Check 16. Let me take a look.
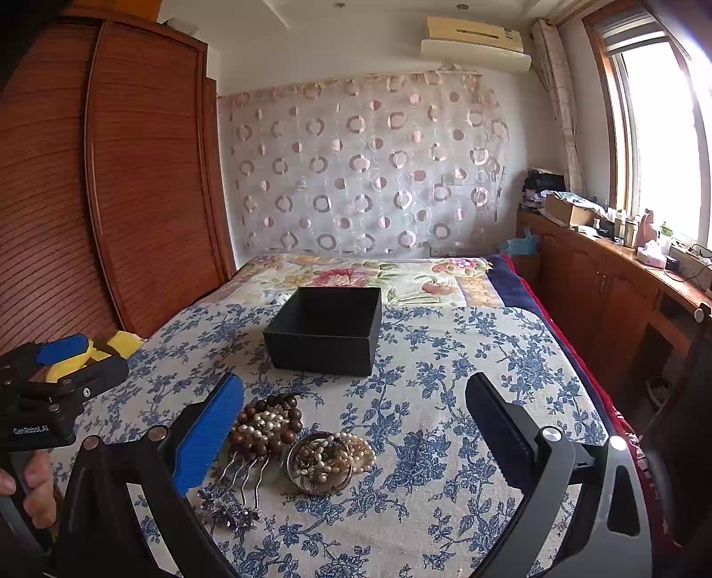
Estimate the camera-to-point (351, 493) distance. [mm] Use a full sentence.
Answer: The depth of point (351, 493) is 186 mm.
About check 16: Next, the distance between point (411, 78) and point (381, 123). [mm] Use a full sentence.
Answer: Going straight from point (411, 78) to point (381, 123) covers 475 mm.
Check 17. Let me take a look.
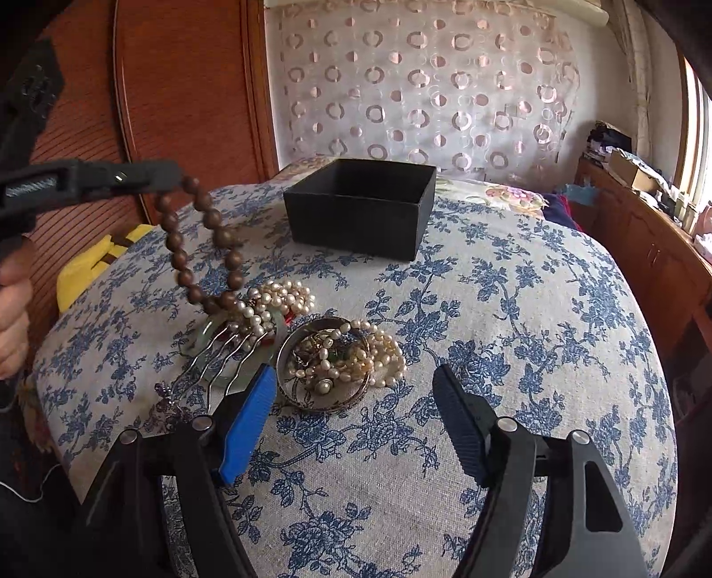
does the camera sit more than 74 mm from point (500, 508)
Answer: No
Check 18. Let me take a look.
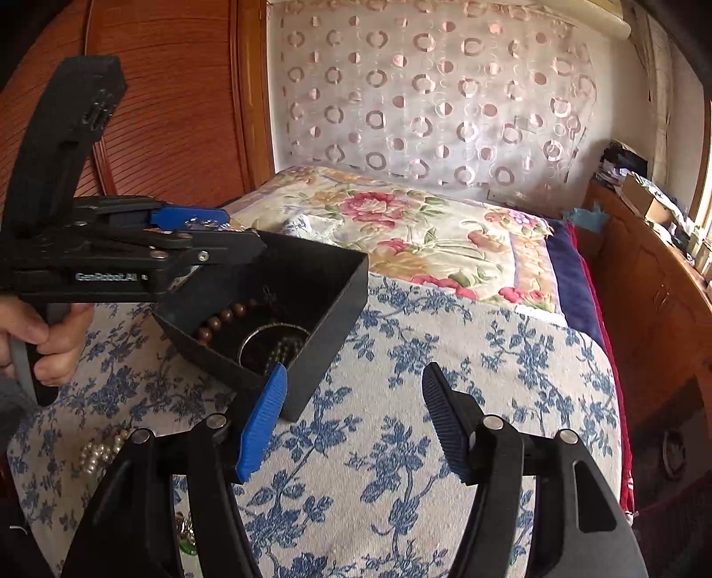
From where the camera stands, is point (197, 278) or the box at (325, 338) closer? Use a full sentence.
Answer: Weighing point (197, 278) against the box at (325, 338) for camera distance, the nearer is the box at (325, 338).
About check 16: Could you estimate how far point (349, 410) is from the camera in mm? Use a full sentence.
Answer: In camera coordinates, point (349, 410) has a depth of 273 mm.
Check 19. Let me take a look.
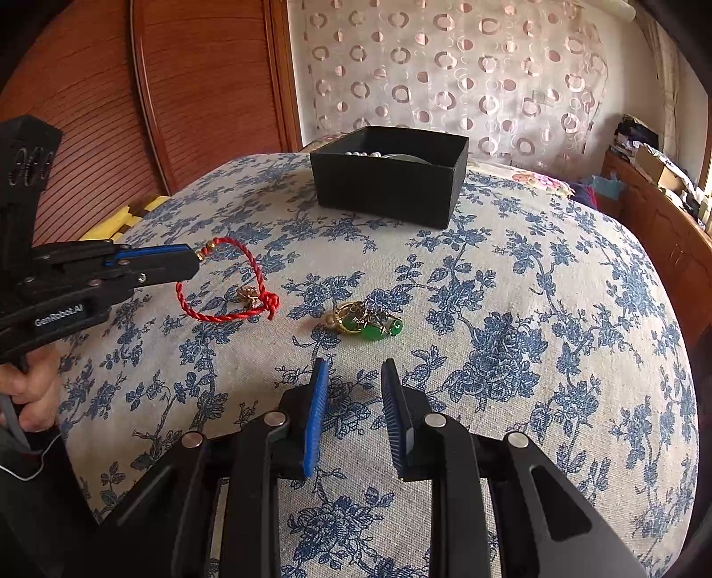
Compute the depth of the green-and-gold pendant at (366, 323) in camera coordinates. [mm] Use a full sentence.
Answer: The camera sees the green-and-gold pendant at (366, 323) at a depth of 153 mm.
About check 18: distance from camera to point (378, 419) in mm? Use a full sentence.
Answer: From the lens, point (378, 419) is about 174 mm away.
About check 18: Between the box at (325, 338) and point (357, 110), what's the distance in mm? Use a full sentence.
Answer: distance from the box at (325, 338) to point (357, 110) is roughly 2024 mm
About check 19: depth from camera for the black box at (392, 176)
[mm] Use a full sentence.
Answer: From the lens, the black box at (392, 176) is about 203 mm away.
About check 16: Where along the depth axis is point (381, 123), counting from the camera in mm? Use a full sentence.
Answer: From where the picture was taken, point (381, 123) is about 1777 mm away.
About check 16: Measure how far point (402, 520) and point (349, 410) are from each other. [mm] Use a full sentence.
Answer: Taking depth into account, point (402, 520) and point (349, 410) are 134 mm apart.
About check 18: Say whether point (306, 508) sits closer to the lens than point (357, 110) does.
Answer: Yes
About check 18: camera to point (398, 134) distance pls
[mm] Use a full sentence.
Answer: The camera sees point (398, 134) at a depth of 1670 mm.
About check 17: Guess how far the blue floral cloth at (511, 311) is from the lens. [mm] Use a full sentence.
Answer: From where the picture was taken, the blue floral cloth at (511, 311) is about 194 mm away.
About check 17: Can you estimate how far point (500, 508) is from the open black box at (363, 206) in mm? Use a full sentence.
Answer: The distance of the open black box at (363, 206) from point (500, 508) is about 221 mm.
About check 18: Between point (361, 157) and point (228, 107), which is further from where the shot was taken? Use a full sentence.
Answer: Of point (228, 107) and point (361, 157), the more distant from the viewpoint is point (361, 157).
